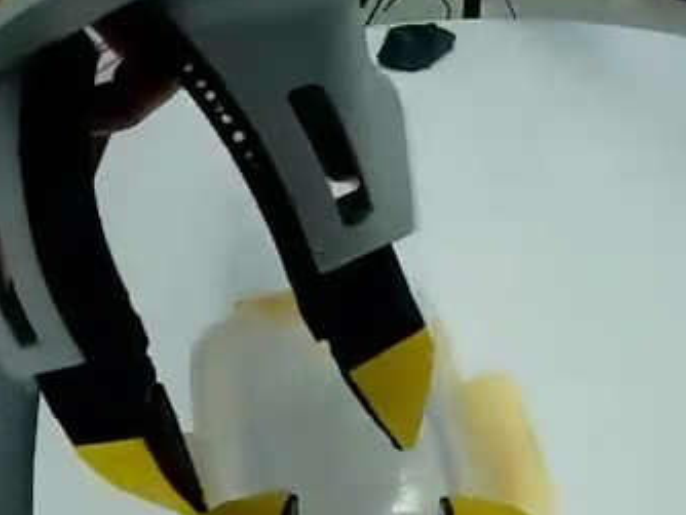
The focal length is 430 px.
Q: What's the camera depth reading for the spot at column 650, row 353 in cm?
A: 21.8 cm
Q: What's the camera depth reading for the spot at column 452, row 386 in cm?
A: 22.7 cm
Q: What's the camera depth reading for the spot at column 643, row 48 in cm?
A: 45.3 cm
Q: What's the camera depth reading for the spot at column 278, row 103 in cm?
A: 6.9 cm
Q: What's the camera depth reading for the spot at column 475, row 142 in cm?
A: 34.5 cm
